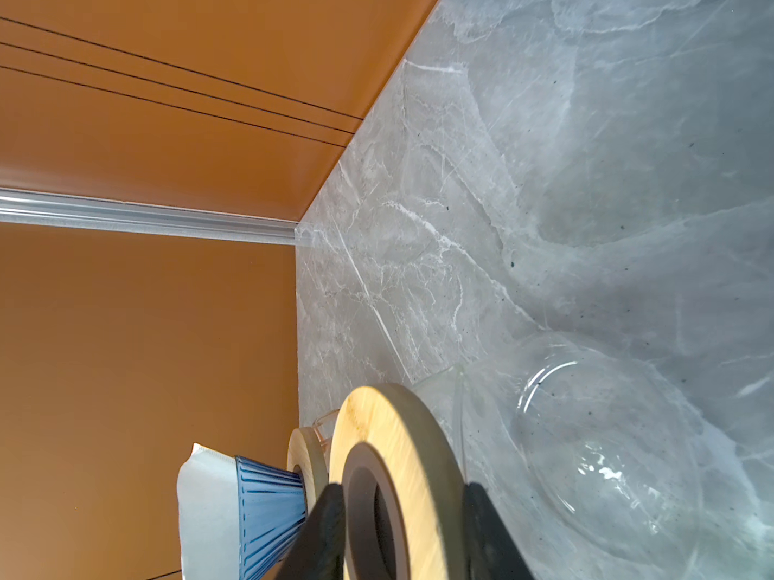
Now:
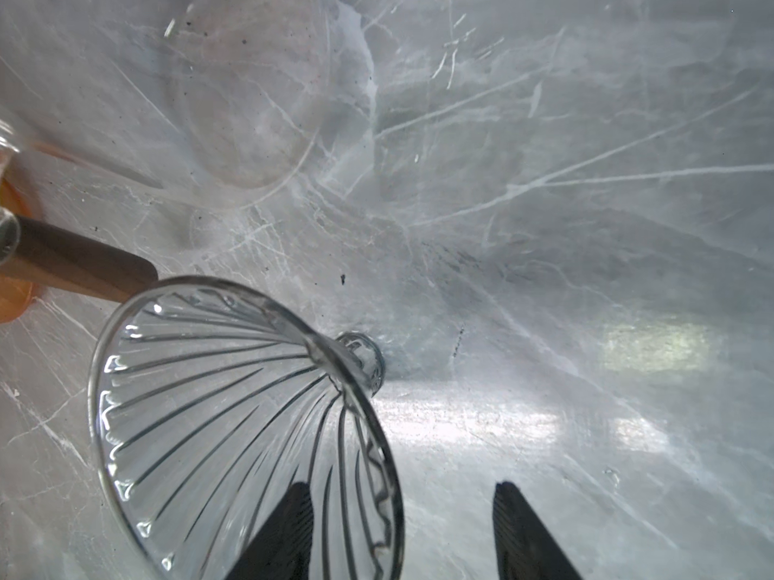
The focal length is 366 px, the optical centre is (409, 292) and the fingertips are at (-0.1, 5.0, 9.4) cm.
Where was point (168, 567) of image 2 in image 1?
out of view
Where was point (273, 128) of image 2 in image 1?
[620, 501]
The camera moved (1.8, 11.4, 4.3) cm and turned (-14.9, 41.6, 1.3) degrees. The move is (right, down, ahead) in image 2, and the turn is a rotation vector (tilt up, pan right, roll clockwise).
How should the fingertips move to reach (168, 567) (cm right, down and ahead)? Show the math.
Same point in image 1: out of view, so can't triangulate
Depth ≈ 12.4 cm
Right of the camera ≈ -8.2 cm
Down from the camera ≈ 8.8 cm
From the fingertips = (right, down, depth) - fingertips = (-8.2, 8.8, 12.4) - (-0.1, 5.0, 9.4) = (-8.1, 3.8, 3.0) cm
Between the fingers? no
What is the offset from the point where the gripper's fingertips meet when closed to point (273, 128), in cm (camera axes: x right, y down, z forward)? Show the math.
Same point in image 1: (620, 501)
Lens distortion: small, but non-square pixels can throw off triangulation
Depth ≈ 17.4 cm
Right of the camera ≈ -6.5 cm
Down from the camera ≈ -7.3 cm
From the fingertips = (right, down, depth) - fingertips = (-6.5, -7.3, 17.4) - (-0.1, 5.0, 9.4) = (-6.4, -12.3, 8.0) cm
Between the fingers? no
